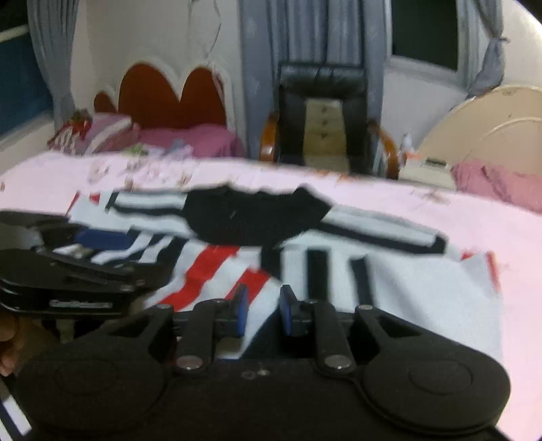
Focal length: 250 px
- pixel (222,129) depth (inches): 59
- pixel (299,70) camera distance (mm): 1012
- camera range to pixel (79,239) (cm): 17
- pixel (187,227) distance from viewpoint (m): 0.24
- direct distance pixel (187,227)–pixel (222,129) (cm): 143
